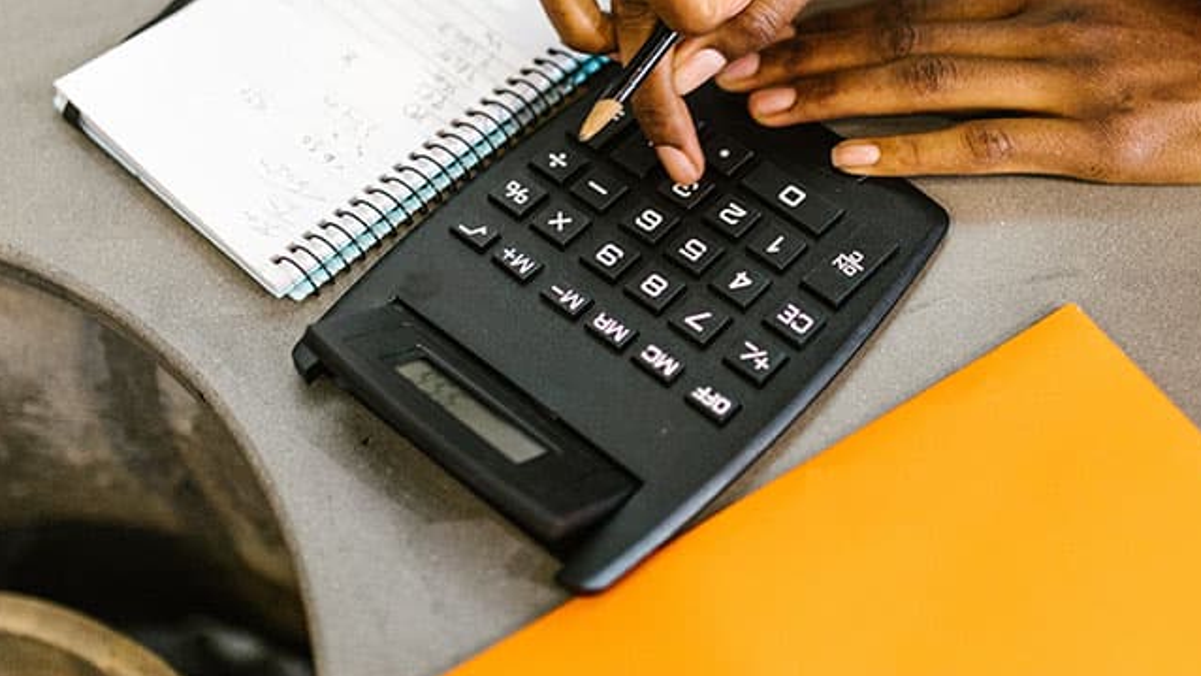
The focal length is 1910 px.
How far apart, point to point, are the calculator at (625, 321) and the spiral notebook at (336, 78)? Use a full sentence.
Taking depth into account, the calculator at (625, 321) and the spiral notebook at (336, 78) are 15.1 cm apart.

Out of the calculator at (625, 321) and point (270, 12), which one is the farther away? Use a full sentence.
Comparing how far the calculator at (625, 321) and point (270, 12) are from the camera, the farther is point (270, 12).

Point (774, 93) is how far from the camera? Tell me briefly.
The camera sees point (774, 93) at a depth of 64.6 cm.

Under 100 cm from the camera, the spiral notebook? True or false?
True

